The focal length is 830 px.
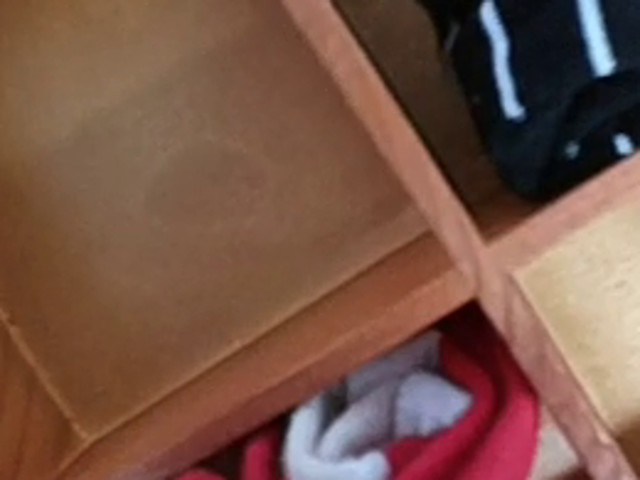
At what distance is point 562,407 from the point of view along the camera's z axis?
0.296ft

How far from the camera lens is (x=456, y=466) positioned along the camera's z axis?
90 mm

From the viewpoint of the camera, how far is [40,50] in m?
0.141

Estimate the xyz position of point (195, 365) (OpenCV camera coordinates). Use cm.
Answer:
(-2.2, 2.2, 14.5)

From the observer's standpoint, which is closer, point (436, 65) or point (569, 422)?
point (569, 422)

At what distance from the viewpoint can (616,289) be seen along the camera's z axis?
0.134 meters

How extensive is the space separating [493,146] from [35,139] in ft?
0.294

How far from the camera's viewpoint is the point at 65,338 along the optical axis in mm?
147

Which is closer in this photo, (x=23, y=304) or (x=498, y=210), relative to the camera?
(x=498, y=210)

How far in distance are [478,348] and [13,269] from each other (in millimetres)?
90

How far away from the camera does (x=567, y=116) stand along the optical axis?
0.087 meters

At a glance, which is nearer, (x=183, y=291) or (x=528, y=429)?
(x=528, y=429)

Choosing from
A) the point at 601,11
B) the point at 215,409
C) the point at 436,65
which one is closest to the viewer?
the point at 601,11

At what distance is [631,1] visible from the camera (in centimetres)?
7.9

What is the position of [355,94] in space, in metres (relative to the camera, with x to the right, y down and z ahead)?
(0.004, -0.016, 0.089)

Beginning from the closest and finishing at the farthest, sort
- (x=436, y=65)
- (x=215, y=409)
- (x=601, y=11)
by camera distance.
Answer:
(x=601, y=11)
(x=215, y=409)
(x=436, y=65)

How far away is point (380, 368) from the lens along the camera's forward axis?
0.101 meters

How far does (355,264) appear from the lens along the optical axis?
138 millimetres

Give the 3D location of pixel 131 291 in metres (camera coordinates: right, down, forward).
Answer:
(-0.033, 0.009, 0.145)

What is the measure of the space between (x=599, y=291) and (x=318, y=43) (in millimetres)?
73

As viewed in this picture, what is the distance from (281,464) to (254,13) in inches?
3.00

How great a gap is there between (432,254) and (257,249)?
1.75 inches
